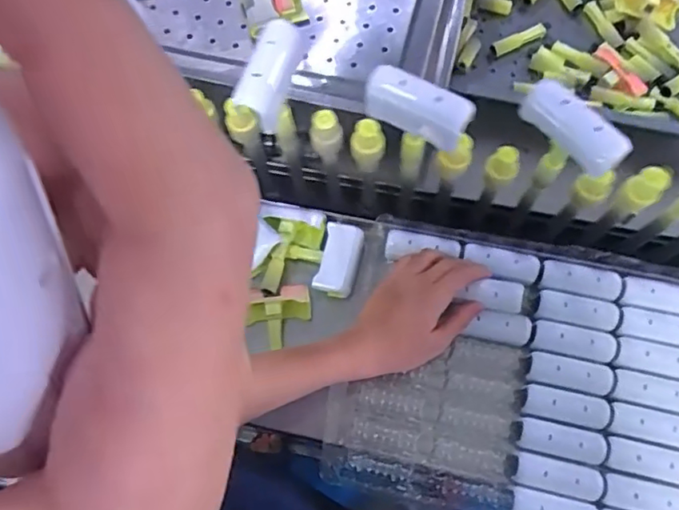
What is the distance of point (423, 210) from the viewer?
668 millimetres

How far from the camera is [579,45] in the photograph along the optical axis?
0.718 metres

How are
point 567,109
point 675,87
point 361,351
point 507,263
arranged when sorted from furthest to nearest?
point 675,87
point 507,263
point 361,351
point 567,109

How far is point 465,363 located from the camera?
58.0 centimetres

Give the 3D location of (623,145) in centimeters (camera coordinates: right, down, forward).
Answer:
(19.0, -7.3, 39.1)

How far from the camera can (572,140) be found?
40.6 cm

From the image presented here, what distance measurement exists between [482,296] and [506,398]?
10.2cm

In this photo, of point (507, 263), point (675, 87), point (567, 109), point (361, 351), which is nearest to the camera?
point (567, 109)

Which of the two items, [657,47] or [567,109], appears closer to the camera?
[567,109]

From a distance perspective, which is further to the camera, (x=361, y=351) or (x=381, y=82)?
(x=361, y=351)

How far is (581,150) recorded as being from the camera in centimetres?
40.7

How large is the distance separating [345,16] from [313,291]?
0.325m

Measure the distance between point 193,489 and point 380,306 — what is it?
478 millimetres

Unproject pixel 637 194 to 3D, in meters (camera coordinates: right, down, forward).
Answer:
(0.243, -0.050, 0.475)

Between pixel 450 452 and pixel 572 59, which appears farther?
pixel 572 59

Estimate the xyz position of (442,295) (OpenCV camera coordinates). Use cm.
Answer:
(9.6, 3.8, 53.8)

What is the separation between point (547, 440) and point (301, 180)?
1.245 ft

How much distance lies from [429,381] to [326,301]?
0.136m

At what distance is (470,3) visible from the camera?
736 mm

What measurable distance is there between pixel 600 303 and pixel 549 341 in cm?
6.6

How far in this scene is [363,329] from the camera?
0.544m

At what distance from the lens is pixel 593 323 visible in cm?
57.6

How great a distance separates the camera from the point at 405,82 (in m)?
0.409
